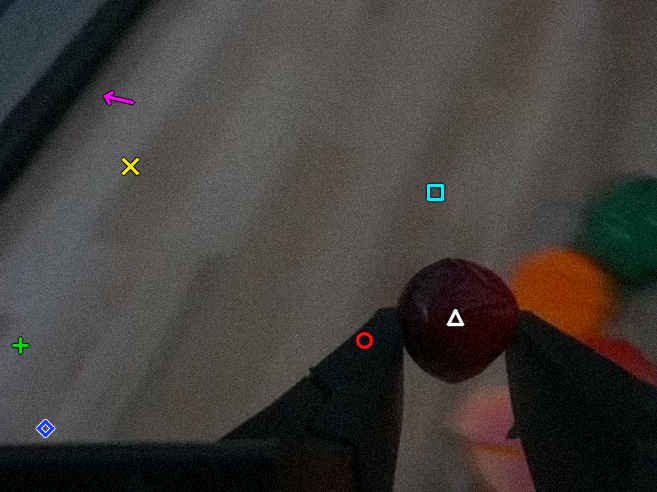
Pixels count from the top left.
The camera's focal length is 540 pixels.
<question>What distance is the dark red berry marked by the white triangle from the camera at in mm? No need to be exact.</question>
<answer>93 millimetres</answer>
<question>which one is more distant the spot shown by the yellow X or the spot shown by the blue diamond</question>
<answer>the spot shown by the yellow X</answer>
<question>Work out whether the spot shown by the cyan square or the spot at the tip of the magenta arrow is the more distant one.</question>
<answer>the spot at the tip of the magenta arrow</answer>
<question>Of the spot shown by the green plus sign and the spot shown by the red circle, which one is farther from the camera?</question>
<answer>the spot shown by the green plus sign</answer>
